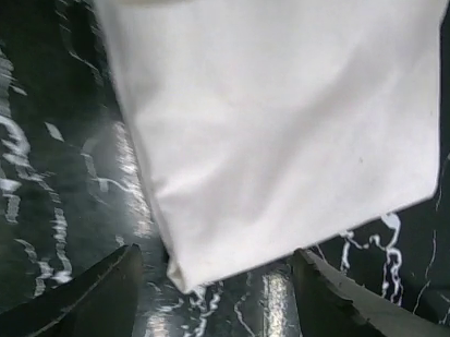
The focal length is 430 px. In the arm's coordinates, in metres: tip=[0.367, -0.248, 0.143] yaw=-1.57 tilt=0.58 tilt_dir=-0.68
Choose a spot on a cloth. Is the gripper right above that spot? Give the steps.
Cloth: at (275, 61)
Where the gripper would land: (144, 162)
Error right in the image ≈ 0.081 m
Error up in the image ≈ 0.052 m
Image right, in the arm's axes = (cos(yaw), sin(yaw)) = (cos(-1.57), sin(-1.57)) = (0.001, -1.000)
Image up, in the arm's axes = (-sin(yaw), cos(yaw)) = (1.000, 0.001)
Move = error right × image right + error up × image up = 0.081 × (0.001, -1.000) + 0.052 × (1.000, 0.001) = (0.052, -0.081) m
Goal = tip + move = (0.367, -0.248) + (0.052, -0.081) = (0.419, -0.329) m
Distance to move = √(0.052² + (-0.081)²) = 0.096 m
Lined up (within 0.02 m)? 0.096 ≥ 0.02, so no
